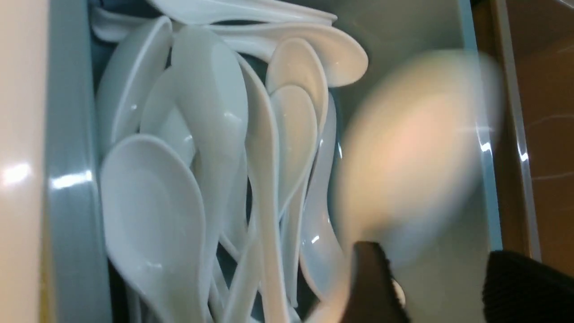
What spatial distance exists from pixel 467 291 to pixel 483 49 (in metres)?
0.150

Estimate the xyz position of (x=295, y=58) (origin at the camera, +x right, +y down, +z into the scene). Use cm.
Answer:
(0.3, -5.5, 20.4)

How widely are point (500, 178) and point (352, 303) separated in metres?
0.212

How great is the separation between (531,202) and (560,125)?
0.204m

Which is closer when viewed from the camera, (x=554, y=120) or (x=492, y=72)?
(x=492, y=72)

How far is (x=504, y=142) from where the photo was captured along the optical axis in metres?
0.258

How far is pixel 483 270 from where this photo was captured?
0.209m

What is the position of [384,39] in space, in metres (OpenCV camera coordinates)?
(0.054, -0.071, 0.227)

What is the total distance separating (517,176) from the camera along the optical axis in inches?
9.96

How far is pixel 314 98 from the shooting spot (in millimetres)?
204

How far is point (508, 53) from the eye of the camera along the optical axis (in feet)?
0.848

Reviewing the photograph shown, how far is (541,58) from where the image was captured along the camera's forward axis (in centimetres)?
41.9

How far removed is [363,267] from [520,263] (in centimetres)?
4.2

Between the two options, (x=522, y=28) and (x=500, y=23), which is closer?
(x=500, y=23)

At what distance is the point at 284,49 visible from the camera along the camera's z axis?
0.669ft

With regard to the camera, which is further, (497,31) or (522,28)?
(522,28)

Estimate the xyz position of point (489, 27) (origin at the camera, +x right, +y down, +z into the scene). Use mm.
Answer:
(126, -87, 255)

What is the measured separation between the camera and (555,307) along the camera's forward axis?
0.293 feet

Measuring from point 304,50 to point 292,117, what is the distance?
0.036 metres

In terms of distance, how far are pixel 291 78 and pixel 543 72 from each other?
344mm

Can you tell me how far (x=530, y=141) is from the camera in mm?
425
